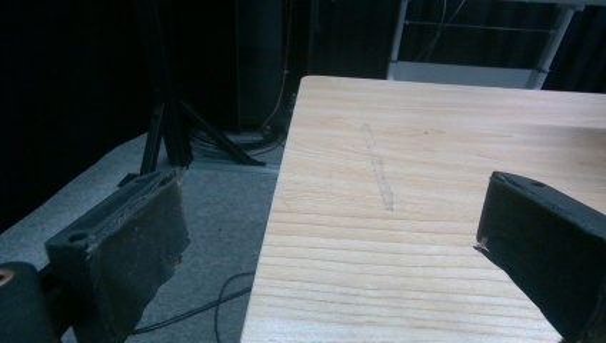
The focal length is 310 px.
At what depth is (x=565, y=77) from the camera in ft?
4.313

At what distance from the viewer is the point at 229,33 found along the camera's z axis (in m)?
1.130

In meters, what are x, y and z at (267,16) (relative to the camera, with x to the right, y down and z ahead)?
(-0.134, -0.589, 1.171)

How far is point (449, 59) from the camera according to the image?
1.285 m

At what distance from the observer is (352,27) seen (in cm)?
125.1

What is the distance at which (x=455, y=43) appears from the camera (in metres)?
1.258

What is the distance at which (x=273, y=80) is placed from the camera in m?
1.319

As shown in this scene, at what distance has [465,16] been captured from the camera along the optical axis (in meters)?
1.209

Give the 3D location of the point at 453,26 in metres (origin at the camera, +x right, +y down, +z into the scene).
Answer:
(0.600, -0.580, 1.228)

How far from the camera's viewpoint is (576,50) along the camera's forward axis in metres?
1.269

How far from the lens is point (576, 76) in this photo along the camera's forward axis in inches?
51.43

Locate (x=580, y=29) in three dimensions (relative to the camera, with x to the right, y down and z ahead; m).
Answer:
(1.116, -0.573, 1.241)
